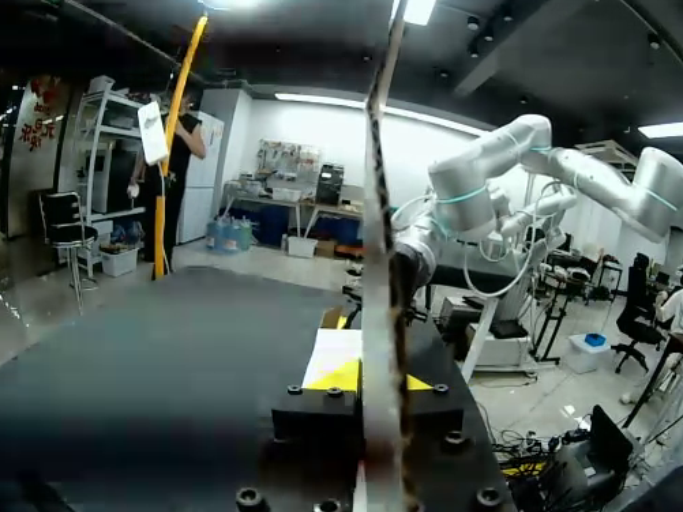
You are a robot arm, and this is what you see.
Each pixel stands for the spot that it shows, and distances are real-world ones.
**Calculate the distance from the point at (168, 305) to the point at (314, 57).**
About 4.74 m apart.

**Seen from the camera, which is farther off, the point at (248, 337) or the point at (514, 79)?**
That's the point at (514, 79).

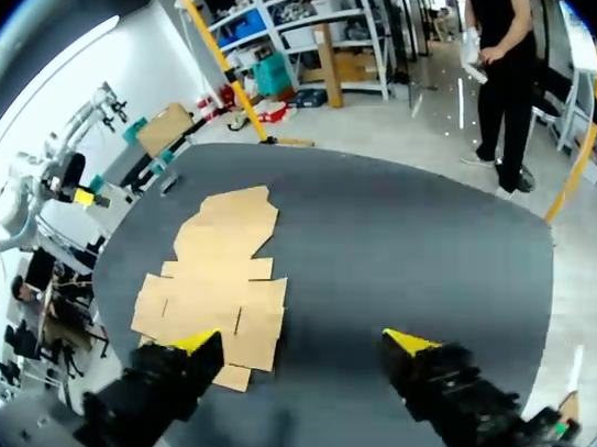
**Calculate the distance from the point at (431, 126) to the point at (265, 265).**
About 1.99 m apart.

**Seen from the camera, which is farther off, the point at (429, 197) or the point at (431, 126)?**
That's the point at (431, 126).

